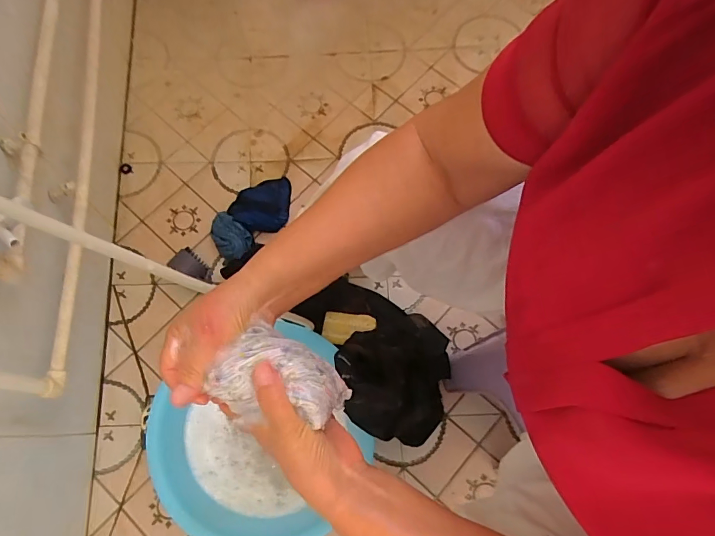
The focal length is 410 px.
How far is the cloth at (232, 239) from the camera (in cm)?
87.8
